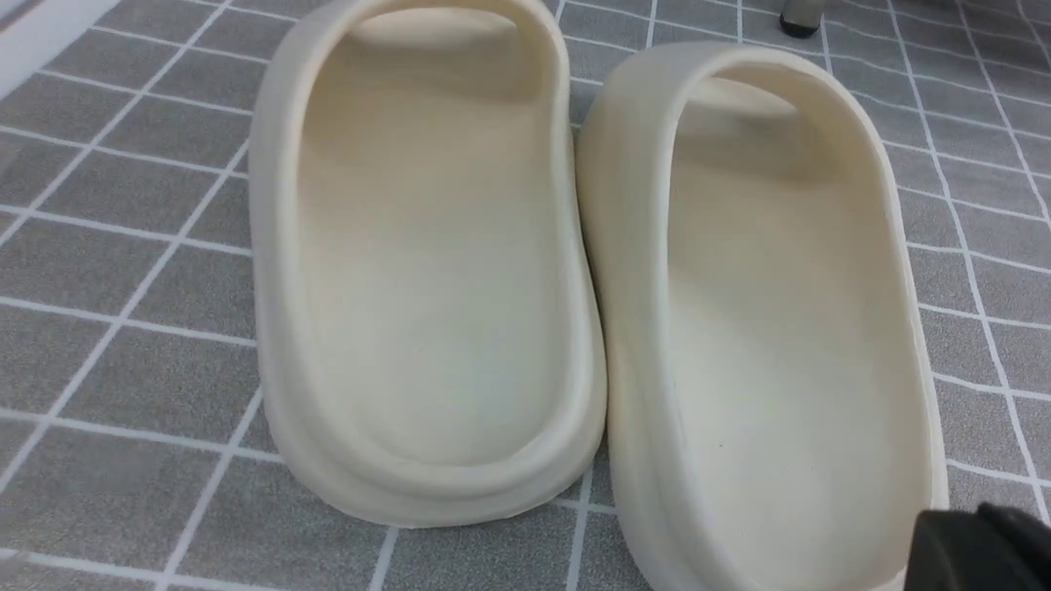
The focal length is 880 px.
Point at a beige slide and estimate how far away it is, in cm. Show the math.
Location: (431, 334)
Edge pixels: (254, 273), (582, 247)
Apparent span = √((582 − 254)² + (273 − 247)²) = 329 px
Physical span ≈ 9.5 cm
Depth = focal length × physical span / apparent span = 880 × 9.5 / 329 = 25.4 cm
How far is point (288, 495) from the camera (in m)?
0.238
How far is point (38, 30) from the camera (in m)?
0.365
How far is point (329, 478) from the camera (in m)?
0.224
